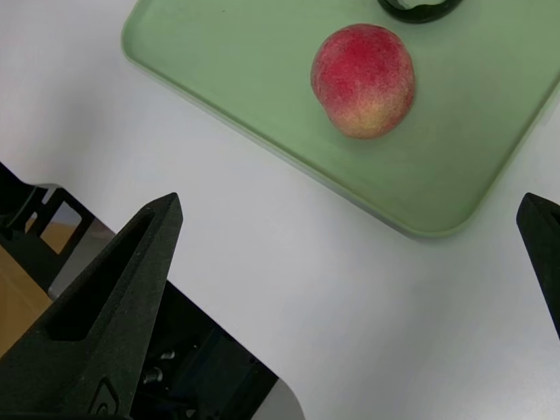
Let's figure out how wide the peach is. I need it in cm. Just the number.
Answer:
6.7
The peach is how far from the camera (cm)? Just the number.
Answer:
27.6
